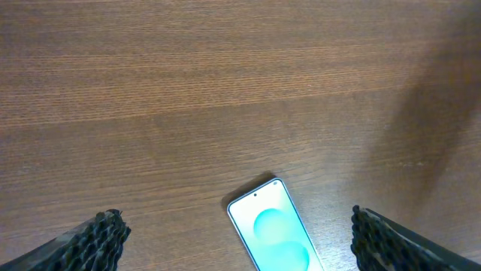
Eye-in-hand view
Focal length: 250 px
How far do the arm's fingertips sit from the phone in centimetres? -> around 18 cm
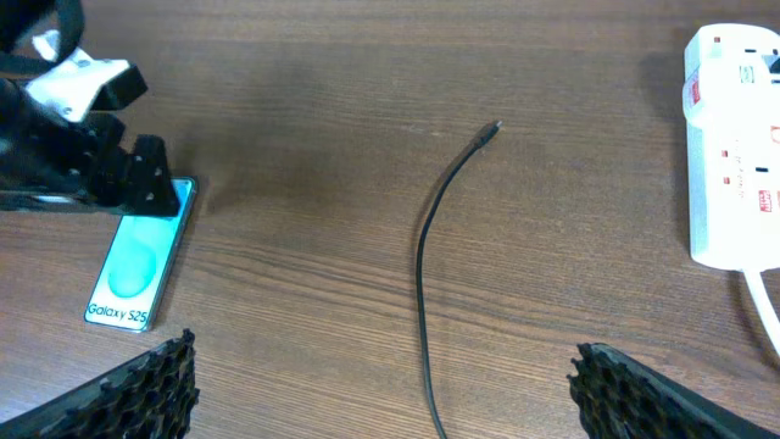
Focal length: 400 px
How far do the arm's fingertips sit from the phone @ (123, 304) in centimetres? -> around 35 cm
